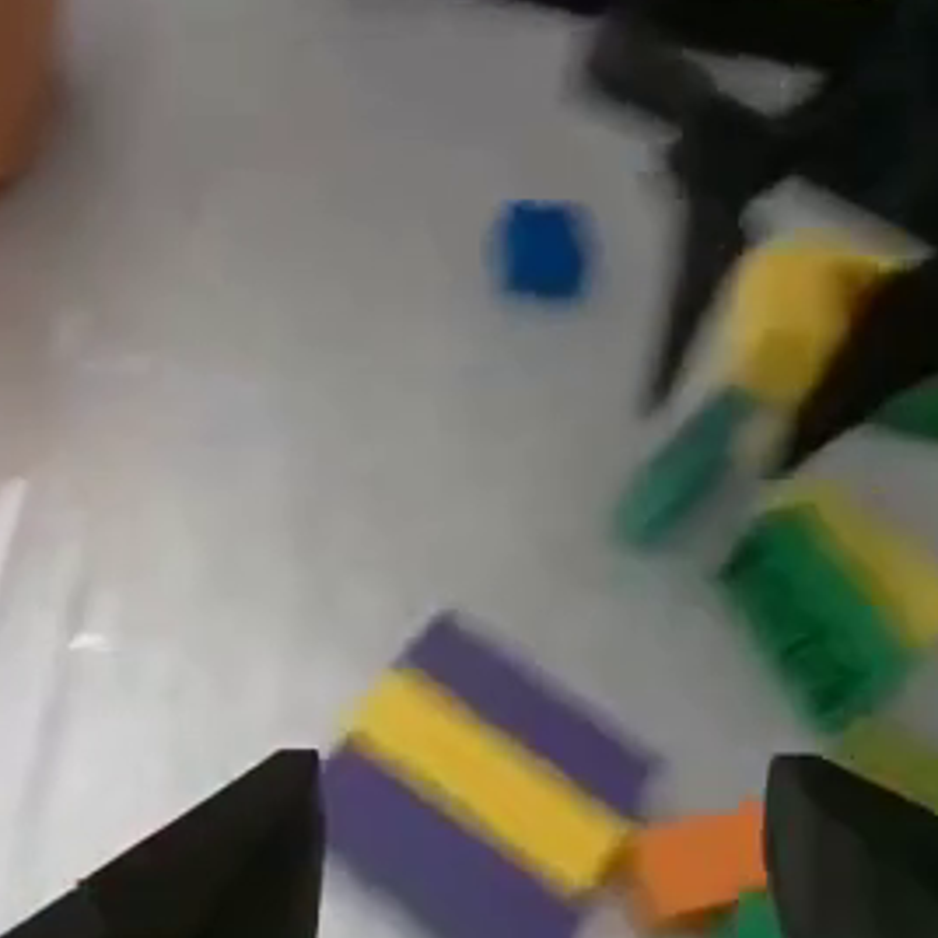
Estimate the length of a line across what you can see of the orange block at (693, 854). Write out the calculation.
True size ≈ 2.5 cm
Edges: (684, 817), (709, 912)
Size in pixels = √((709 − 684)² + (912 − 817)²) = 98 px
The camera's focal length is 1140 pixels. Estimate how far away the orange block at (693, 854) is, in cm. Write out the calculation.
Depth = focal length × true size ÷ size in pixels = 1140 × 2.5 ÷ 98 = 29.1 cm
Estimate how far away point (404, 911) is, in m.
0.279
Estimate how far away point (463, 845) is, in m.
0.281
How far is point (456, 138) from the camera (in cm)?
49.7
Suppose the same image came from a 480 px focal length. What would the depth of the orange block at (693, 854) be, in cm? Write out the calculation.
Depth = focal length × true size ÷ size in pixels = 480 × 2.5 ÷ 98 = 12.2 cm
